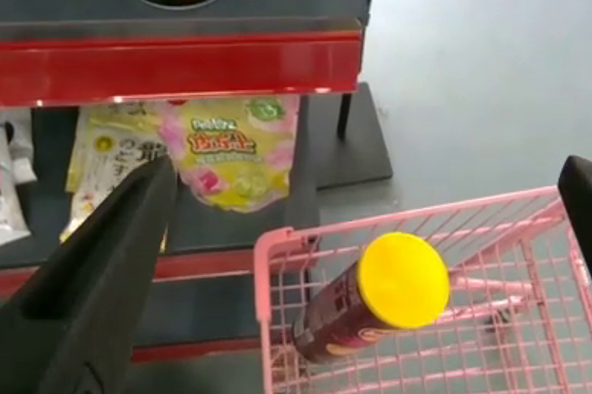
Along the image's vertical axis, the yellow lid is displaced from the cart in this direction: up.
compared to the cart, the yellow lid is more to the left in this shot.
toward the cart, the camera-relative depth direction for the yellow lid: farther
